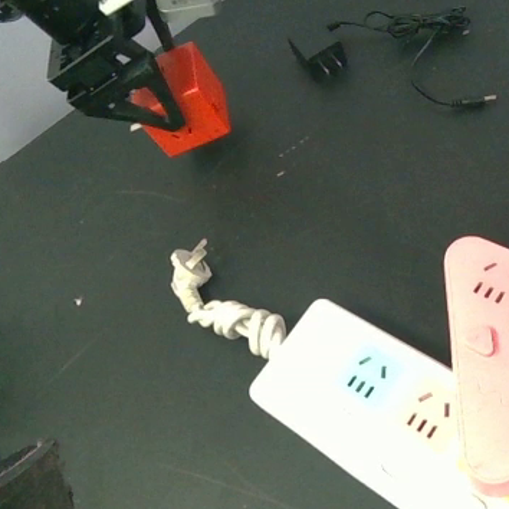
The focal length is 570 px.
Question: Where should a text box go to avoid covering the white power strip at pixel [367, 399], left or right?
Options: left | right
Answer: left

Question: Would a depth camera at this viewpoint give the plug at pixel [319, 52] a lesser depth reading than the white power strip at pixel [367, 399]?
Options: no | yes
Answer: no

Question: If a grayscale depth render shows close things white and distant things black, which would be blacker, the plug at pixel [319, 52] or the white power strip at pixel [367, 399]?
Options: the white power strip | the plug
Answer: the plug

